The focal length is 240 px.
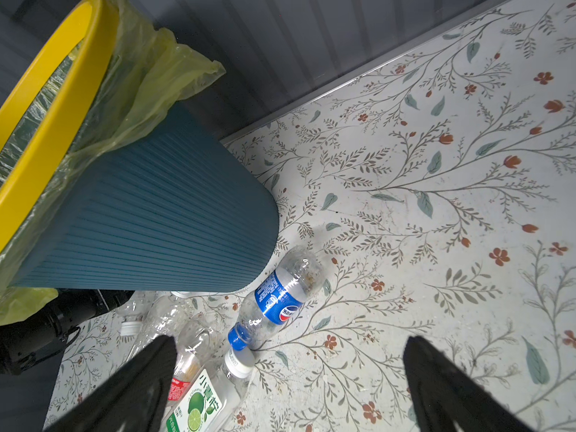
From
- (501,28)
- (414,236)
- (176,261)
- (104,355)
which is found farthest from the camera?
(104,355)

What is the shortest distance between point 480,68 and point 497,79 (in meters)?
0.028

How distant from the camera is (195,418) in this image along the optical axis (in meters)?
0.326

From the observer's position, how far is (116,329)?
53.5cm

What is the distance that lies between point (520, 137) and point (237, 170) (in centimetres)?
34.6

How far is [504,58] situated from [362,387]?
0.427m

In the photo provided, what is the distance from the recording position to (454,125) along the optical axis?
31.6 cm

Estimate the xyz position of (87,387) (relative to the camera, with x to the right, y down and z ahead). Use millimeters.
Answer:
(-423, 338, 522)

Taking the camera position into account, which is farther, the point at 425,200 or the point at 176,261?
the point at 425,200

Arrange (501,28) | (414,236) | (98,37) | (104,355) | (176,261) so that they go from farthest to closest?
(104,355) → (501,28) → (414,236) → (176,261) → (98,37)

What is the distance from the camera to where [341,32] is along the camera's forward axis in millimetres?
400

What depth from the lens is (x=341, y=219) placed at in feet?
1.169

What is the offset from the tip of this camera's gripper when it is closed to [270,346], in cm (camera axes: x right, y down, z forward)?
(-2.5, 12.6, 25.5)

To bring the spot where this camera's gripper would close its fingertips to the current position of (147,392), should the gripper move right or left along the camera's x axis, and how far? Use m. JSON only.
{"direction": "left", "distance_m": 0.045}

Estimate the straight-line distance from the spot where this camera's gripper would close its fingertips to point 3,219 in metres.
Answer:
0.176

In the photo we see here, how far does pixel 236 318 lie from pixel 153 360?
0.334 meters

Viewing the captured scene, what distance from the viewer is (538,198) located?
251mm

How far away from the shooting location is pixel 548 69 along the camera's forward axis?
0.282 m

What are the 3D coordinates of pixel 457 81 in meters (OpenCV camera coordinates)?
(0.237, -0.176, 0.332)

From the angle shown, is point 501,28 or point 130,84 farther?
point 501,28

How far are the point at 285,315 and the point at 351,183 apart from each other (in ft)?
0.658

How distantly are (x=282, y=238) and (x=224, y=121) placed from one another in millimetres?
316

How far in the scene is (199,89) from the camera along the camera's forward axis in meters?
0.230

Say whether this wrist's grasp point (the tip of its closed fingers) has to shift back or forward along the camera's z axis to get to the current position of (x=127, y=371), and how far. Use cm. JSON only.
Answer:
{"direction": "back", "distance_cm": 2.1}

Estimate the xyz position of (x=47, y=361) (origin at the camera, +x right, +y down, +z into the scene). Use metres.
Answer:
(-0.613, 0.349, 0.631)

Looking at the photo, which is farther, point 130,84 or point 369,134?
point 369,134

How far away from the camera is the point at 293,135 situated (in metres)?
0.456
